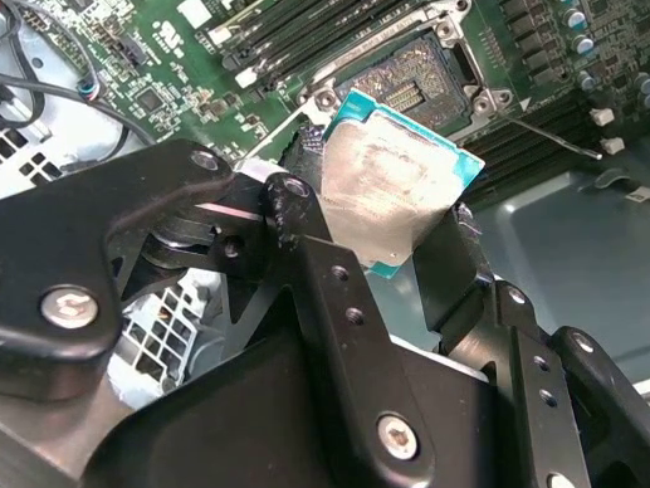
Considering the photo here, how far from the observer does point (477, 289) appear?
4.84 inches

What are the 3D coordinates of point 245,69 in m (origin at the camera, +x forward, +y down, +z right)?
(0.248, -0.087, -0.040)

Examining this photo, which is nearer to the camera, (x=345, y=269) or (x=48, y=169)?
(x=345, y=269)

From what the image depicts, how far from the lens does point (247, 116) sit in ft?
0.922

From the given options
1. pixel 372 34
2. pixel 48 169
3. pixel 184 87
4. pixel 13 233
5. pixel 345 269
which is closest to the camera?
pixel 13 233

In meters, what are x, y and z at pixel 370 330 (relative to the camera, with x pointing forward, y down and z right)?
(0.079, 0.013, 0.007)

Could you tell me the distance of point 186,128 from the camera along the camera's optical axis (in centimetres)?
28.8

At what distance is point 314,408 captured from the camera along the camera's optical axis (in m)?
0.070

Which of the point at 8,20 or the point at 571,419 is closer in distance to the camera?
the point at 571,419

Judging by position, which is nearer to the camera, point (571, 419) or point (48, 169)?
point (571, 419)

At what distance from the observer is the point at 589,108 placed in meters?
0.259

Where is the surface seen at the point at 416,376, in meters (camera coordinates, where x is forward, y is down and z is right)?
(0.084, 0.022, 0.015)

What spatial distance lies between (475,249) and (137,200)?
8.7 centimetres

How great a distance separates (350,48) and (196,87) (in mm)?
87

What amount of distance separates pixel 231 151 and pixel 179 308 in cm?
12.8

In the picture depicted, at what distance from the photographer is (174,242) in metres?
0.102

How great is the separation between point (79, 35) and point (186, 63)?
55 mm

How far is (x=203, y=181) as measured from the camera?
3.90 inches

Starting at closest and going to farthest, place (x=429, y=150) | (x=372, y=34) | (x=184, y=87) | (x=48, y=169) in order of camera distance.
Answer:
(x=429, y=150)
(x=372, y=34)
(x=184, y=87)
(x=48, y=169)

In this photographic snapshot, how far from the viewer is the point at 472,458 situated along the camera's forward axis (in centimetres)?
7.5

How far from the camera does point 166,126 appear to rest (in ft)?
0.943

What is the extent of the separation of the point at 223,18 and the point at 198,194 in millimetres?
186

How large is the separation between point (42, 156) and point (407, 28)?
0.230 m
